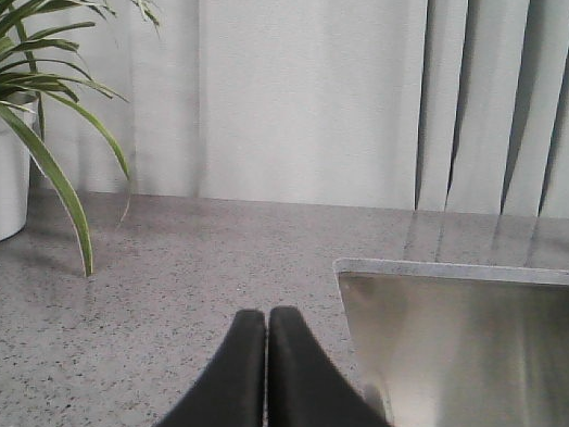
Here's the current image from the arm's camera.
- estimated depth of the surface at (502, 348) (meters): 0.528
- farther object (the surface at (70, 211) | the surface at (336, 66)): surface at (336, 66)
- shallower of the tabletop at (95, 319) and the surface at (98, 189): tabletop at (95, 319)
